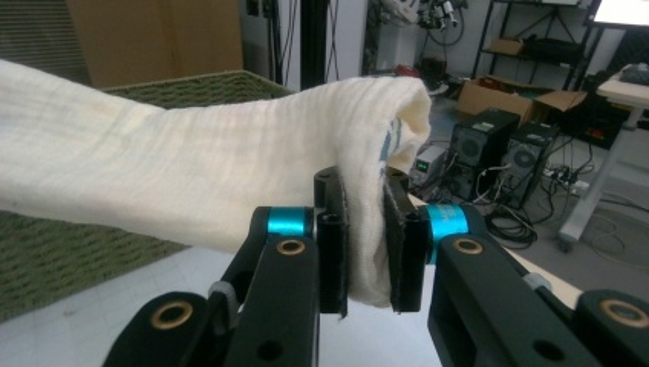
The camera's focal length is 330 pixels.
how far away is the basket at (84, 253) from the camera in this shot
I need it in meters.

Estimated at 0.30 m.

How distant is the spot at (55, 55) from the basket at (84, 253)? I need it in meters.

I'd say 2.46 m.

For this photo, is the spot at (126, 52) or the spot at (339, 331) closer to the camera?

The spot at (339, 331), I think.

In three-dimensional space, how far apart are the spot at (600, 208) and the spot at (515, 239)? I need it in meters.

Around 0.59 m.

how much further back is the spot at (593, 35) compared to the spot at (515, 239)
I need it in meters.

The spot at (593, 35) sits 0.87 m further back.

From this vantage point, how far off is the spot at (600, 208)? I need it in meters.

I'd say 1.61 m.

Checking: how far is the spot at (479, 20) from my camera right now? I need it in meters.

2.91 m from the camera.

